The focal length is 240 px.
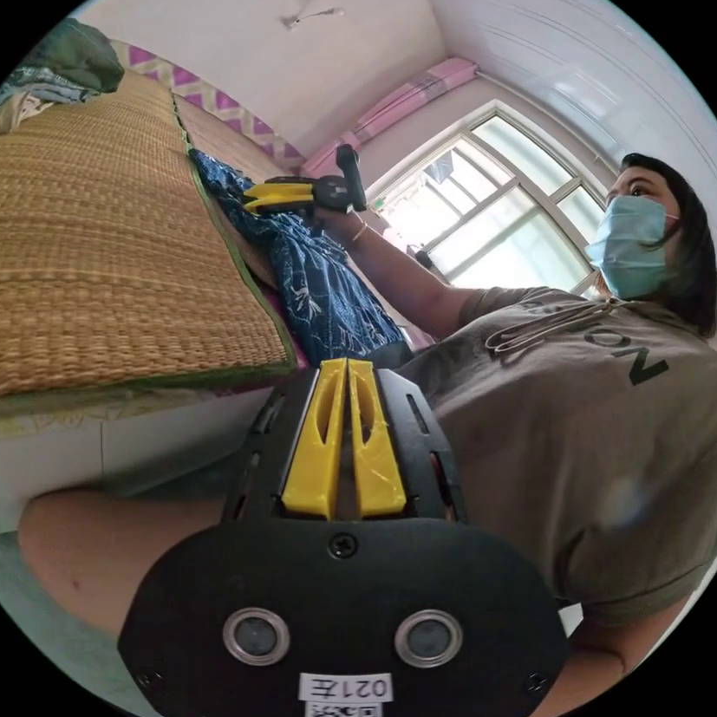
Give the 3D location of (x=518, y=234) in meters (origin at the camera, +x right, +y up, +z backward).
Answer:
(1.715, 1.320, -2.096)

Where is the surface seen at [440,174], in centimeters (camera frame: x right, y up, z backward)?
(99.0, 216.5, -231.9)

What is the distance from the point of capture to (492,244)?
7.301ft

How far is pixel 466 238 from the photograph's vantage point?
229.9cm

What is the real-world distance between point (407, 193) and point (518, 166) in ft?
4.580

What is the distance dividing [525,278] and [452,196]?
1224 millimetres

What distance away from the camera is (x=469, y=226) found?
7.398 ft

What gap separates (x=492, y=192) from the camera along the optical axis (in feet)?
6.948

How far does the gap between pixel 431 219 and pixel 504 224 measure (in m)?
0.810

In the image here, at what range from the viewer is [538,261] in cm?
206.8

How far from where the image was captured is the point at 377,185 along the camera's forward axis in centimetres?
236.4

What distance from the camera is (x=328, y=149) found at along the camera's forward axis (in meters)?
2.193

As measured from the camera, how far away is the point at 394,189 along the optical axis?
2.395m

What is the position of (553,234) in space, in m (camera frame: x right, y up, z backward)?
(2.116, 1.330, -1.938)

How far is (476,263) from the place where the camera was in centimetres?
233.0
